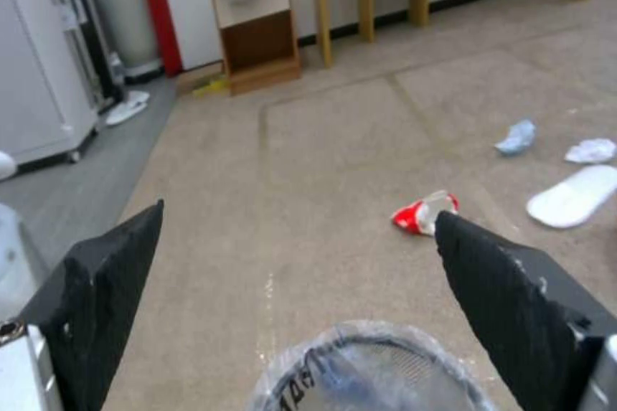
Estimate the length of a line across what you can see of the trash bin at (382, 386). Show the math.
Real span ≈ 22.3 cm
Edges: (255, 386), (476, 386)
Span in the image = 476 − 255 = 221 px
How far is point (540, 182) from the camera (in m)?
0.949
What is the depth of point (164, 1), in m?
2.381
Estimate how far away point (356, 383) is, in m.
0.392
